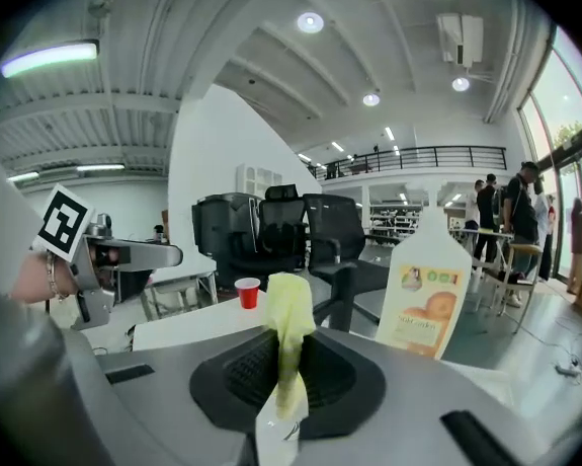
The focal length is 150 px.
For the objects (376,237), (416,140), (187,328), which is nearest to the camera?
(187,328)

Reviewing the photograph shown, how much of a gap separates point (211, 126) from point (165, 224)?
70.72 inches

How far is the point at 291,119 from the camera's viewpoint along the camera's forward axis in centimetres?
615.3

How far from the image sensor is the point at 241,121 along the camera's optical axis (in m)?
2.676

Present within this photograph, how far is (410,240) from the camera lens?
0.157 m

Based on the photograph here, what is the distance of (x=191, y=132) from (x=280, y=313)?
2.179 metres

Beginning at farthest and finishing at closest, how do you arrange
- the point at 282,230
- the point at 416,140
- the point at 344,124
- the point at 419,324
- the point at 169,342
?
the point at 344,124
the point at 416,140
the point at 282,230
the point at 169,342
the point at 419,324

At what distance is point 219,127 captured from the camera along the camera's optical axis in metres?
2.317

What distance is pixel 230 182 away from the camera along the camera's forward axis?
261.2cm

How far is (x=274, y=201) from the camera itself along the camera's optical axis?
1591mm

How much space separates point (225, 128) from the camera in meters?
2.409

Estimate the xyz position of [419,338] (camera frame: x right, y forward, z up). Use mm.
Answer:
(156, 124, -123)

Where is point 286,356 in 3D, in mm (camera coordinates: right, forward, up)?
(-3, 84, -82)

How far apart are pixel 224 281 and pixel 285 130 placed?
23.953ft

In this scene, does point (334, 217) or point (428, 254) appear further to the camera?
point (334, 217)

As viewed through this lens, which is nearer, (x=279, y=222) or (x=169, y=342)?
(x=169, y=342)

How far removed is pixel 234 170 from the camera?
2648 mm

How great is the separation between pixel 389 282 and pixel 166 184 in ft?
17.232

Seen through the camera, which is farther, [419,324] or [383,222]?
[383,222]

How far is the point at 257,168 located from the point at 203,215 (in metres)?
1.776

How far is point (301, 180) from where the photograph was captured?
402.5 cm

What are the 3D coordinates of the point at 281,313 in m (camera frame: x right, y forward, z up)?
(-0.006, 0.094, -0.054)

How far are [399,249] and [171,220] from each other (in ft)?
6.164
